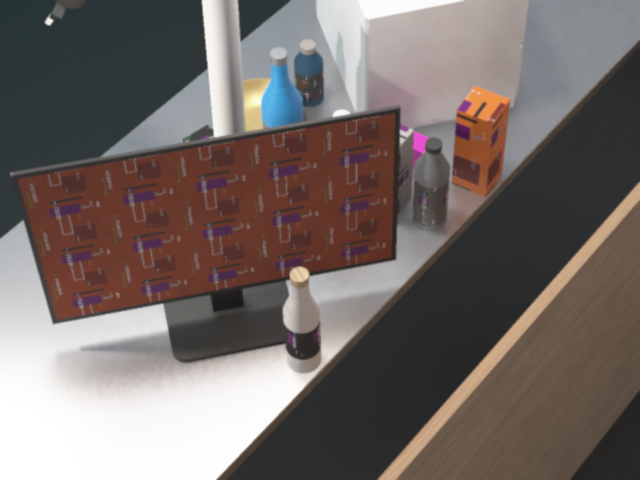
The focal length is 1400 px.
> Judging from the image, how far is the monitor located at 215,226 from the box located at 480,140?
2 feet.
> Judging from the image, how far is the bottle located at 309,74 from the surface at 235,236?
2 feet.
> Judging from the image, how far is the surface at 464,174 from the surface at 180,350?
2 feet.
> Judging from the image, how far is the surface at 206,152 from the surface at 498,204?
5 feet.
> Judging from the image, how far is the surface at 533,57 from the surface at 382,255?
2 feet.
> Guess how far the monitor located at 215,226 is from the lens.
7 feet.
